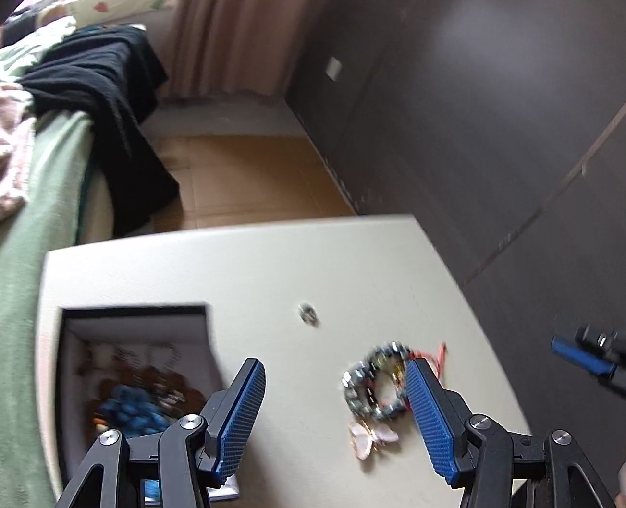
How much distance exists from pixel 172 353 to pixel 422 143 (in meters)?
0.80

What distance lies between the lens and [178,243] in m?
0.25

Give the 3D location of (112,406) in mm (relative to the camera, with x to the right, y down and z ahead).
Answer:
(-126, 88, 133)

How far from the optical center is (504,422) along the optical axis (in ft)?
0.73

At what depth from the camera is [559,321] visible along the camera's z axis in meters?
0.14

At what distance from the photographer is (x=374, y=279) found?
29.6 cm

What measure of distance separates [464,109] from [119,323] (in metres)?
0.79

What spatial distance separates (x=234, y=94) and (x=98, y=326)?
1.54 meters

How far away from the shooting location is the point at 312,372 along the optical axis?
21.8cm

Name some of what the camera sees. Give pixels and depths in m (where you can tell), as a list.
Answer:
- black jewelry box [137,322]: 0.157 m
- small metal ring [309,313]
- blue bracelet [131,409]
- dark wall panel [500,121]: 0.532 m
- white table [283,266]: 0.274 m
- pale butterfly charm [372,438]: 0.191 m

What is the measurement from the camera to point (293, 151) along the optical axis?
122.0cm

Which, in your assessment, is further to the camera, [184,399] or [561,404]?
[561,404]

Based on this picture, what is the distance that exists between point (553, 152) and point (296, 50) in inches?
51.97

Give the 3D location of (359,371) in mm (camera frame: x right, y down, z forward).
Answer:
(37, 95, 225)

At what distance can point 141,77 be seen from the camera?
2.344 ft

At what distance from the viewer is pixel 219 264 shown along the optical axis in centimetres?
25.4

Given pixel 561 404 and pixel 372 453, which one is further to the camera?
pixel 561 404

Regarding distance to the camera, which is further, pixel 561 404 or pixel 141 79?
pixel 141 79
